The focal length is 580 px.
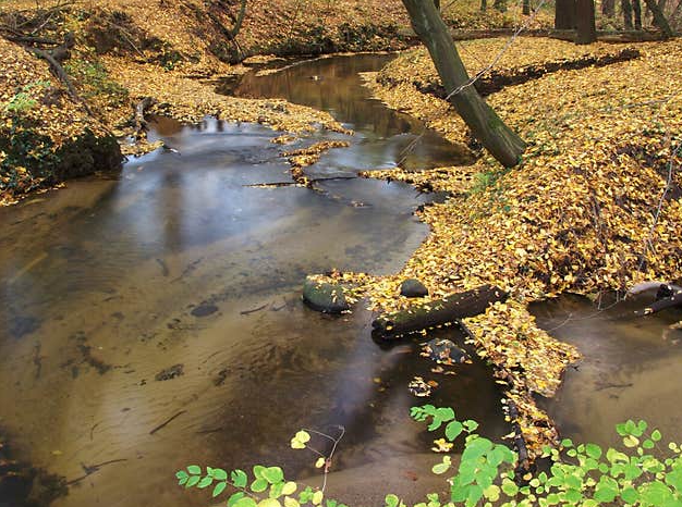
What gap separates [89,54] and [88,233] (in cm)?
1119

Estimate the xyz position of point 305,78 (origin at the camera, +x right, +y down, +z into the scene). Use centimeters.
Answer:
(-145, -703, 2302)

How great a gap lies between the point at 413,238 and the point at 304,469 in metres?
5.14

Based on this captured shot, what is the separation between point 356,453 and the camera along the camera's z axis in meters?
5.11

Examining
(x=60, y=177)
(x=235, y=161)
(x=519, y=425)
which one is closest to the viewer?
(x=519, y=425)

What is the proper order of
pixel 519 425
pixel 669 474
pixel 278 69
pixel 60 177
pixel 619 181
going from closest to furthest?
pixel 669 474, pixel 519 425, pixel 619 181, pixel 60 177, pixel 278 69

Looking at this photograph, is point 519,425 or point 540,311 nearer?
point 519,425

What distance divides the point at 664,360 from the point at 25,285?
7838 millimetres

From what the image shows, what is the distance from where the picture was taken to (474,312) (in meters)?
7.12

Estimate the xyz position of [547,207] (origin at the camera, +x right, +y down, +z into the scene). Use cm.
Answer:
(291, -66, 837)

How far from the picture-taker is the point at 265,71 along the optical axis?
2402 centimetres

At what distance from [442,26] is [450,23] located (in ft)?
79.4

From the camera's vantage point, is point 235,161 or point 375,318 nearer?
point 375,318

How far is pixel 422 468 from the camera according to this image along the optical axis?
4.94 m

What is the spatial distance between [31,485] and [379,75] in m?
20.9

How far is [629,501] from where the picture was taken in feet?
8.60

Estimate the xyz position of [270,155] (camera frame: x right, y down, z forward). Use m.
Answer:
(-1.68, -2.34, 13.53)

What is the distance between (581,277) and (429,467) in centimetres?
413

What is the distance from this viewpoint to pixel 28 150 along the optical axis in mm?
10442

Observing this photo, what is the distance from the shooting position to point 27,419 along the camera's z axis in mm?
5215

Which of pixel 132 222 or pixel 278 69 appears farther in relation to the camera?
pixel 278 69

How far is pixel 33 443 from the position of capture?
4.95 m

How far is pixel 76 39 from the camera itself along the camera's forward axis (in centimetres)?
1727
